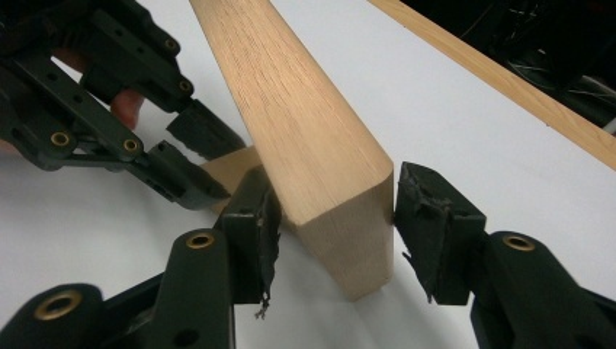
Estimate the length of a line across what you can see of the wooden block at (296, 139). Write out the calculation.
Physical span ≈ 2.7 cm
Edges: (259, 156), (355, 114)
Span in the image = √((355 - 259)² + (156 - 114)²) = 105 px
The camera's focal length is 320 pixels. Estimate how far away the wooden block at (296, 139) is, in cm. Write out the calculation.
Distance = focal length × physical span / span in the image = 320 × 2.7 / 105 = 8.2 cm
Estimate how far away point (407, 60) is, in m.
0.35
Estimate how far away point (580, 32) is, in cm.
139.5
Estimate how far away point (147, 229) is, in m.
0.18
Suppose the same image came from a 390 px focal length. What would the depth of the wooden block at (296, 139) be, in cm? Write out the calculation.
Distance = focal length × physical span / span in the image = 390 × 2.7 / 105 = 10.0 cm
